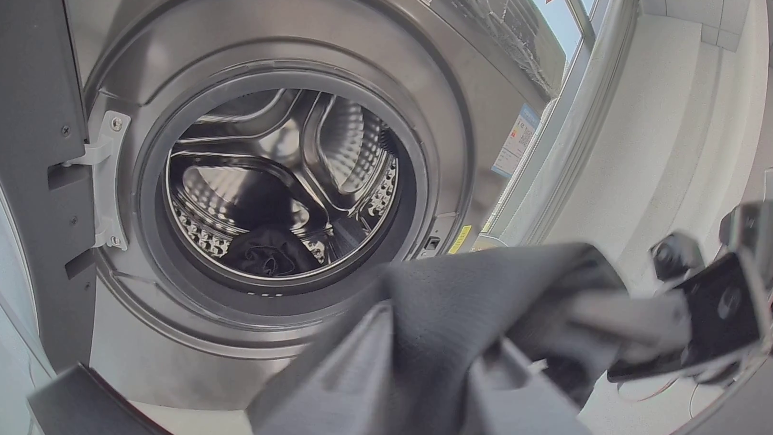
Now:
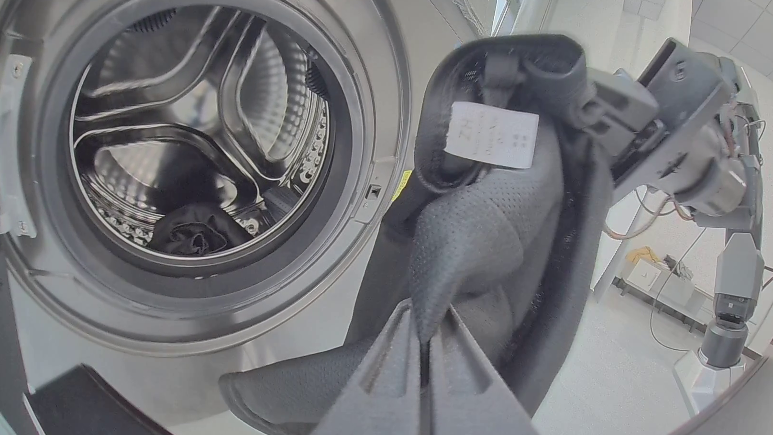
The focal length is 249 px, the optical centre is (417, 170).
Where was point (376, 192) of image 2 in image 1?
[435, 243]
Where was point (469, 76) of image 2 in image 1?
moved
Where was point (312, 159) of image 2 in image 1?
[380, 196]
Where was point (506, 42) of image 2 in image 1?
moved
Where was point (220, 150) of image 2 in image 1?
[297, 180]
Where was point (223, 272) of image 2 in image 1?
[288, 294]
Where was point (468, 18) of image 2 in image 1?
[535, 81]
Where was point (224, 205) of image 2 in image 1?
[296, 227]
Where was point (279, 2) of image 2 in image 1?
[354, 85]
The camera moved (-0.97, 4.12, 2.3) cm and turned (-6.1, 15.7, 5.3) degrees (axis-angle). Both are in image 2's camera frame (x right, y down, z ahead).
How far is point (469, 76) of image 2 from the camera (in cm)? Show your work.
Same point in image 1: it moved, so can't triangulate
Depth ≈ 9.2 cm
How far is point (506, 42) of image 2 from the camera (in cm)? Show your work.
Same point in image 1: it moved, so can't triangulate
Depth ≈ 8.5 cm
